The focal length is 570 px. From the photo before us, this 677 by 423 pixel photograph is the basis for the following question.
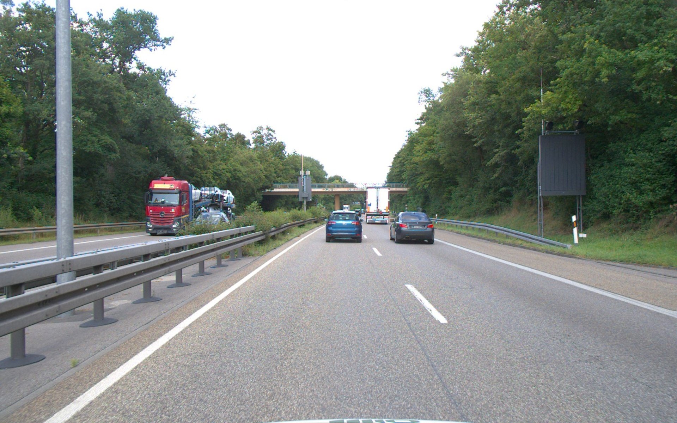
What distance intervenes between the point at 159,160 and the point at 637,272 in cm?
5179

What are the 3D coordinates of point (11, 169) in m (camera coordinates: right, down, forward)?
(-19.70, -2.22, 33.76)

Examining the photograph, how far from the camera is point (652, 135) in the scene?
21.7m

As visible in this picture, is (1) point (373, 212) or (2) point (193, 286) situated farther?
(1) point (373, 212)

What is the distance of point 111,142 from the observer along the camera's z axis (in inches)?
1636

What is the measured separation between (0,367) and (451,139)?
45899mm

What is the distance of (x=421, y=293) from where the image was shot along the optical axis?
1096cm

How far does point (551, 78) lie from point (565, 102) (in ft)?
19.1

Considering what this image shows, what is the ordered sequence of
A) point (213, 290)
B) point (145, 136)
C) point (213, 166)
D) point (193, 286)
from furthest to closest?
point (213, 166) → point (145, 136) → point (193, 286) → point (213, 290)

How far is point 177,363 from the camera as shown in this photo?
5885 millimetres

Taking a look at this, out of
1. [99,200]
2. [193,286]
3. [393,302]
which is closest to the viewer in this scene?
[393,302]

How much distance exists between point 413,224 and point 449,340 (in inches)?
724

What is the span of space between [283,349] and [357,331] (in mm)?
1376

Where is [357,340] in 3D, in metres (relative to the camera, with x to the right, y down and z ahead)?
(0.17, 1.55, 6.99)

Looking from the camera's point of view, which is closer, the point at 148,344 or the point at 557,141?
the point at 148,344

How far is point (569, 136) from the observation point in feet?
89.2

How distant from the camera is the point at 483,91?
36.4m

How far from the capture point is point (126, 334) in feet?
23.9

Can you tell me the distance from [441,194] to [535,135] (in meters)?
44.5

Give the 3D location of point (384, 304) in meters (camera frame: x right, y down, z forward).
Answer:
(0.67, 1.54, 9.52)

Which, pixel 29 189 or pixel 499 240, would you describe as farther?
pixel 29 189

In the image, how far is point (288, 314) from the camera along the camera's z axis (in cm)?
868

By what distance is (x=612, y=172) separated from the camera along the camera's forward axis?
24.3 metres
